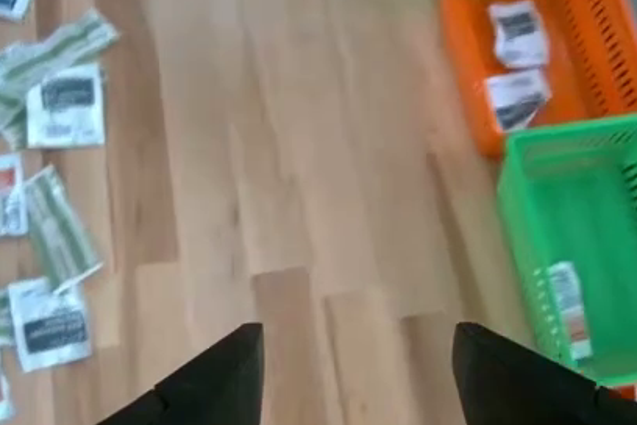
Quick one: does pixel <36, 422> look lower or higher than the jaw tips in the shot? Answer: Lower.
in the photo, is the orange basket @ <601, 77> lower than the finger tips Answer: No.
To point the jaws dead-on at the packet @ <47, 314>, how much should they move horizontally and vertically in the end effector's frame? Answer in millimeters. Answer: Left by 183 mm, then down by 92 mm.
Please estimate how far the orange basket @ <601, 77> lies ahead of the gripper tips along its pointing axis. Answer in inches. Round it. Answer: 11 in.
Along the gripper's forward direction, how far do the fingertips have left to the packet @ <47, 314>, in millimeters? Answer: 189 mm.
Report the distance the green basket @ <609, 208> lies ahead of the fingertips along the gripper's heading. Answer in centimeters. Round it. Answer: 24 cm.
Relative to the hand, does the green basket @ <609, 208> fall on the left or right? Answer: Right.
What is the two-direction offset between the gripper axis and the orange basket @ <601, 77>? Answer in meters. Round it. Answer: Right by 0.19 m, then up by 0.05 m.
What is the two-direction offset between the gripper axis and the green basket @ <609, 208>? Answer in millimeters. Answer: Right by 190 mm, then down by 37 mm.
